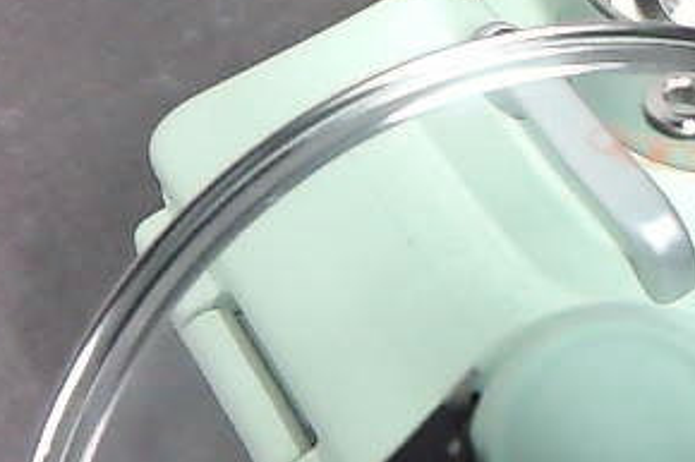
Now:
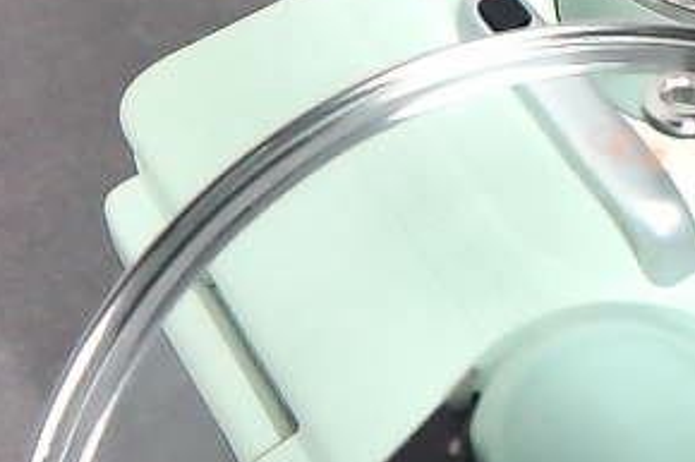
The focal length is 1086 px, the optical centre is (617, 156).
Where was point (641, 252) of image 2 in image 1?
[640, 272]
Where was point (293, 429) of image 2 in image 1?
[312, 444]
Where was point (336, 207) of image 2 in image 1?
[353, 233]
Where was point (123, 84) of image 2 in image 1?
[151, 125]
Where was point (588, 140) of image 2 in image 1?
[589, 164]
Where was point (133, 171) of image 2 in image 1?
[160, 203]
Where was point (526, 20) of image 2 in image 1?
hidden
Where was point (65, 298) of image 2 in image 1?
hidden
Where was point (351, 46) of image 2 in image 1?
hidden
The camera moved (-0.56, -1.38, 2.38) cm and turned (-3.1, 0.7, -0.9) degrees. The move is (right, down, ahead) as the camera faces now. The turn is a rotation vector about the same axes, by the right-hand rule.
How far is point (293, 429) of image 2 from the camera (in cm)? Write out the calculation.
Same point in image 1: (312, 444)
Lens distortion: small
Without the rotation = (312, 444) rotated by (3.1, -0.7, 0.9) degrees = (298, 378)
Shift in y = 378 - 429 = -51 px
Pixels from centre = 378 - 156 = 222 px
Depth = (focal length * move down - pixels from centre * move ahead) / shift = (1086 * (-1.38) - 222 * 2.38) / (-51) = (-1498.68 - 528.36) / (-51) = -2027.04 / (-51) = 39.7 cm
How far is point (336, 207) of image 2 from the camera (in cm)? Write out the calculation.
Same point in image 1: (353, 233)
Lens distortion: small
Without the rotation = (353, 233) rotated by (3.1, -0.7, 0.9) degrees = (339, 170)
Shift in y = 170 - 207 = -37 px
Pixels from centre = 170 - 156 = 14 px
Depth = (focal length * move down - pixels from centre * move ahead) / shift = (1086 * (-1.38) - 14 * 2.38) / (-37) = (-1498.68 - 33.32) / (-37) = -1532 / (-37) = 41.4 cm
